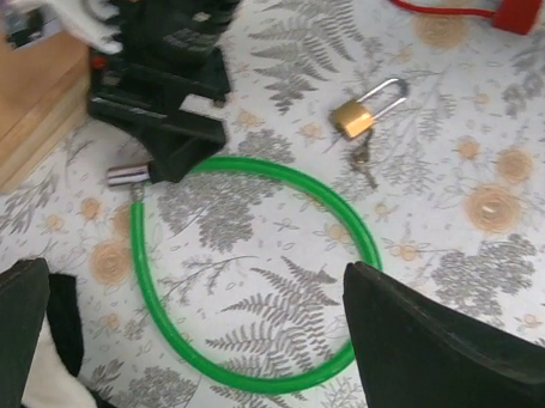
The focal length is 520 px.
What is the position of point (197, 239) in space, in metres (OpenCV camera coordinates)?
(-0.067, 0.032, 0.449)

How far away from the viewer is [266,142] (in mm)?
468

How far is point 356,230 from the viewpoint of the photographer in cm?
43.8

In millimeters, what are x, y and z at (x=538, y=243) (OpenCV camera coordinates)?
(210, 32, 441)

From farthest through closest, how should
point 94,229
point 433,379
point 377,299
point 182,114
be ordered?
1. point 94,229
2. point 182,114
3. point 377,299
4. point 433,379

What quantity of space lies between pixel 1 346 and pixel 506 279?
409mm

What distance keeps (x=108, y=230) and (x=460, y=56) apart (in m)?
0.35

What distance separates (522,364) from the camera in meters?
0.08

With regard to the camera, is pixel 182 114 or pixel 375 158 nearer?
pixel 182 114

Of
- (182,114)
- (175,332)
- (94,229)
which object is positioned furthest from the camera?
(94,229)

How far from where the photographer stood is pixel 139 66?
1.031 ft

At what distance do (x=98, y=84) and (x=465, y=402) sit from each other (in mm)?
283

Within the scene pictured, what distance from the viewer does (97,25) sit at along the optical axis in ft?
1.00

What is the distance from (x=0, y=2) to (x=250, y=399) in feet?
1.11

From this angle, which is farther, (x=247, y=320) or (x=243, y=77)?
(x=243, y=77)

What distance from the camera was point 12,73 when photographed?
49.0cm

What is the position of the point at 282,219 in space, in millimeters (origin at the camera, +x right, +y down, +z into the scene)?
(6, 13, 451)

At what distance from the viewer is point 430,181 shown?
45.6cm

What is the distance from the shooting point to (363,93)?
18.76 inches

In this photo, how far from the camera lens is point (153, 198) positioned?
1.506ft

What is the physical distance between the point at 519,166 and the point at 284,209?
197 millimetres

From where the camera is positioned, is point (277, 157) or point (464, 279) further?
point (277, 157)

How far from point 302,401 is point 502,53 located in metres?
0.35
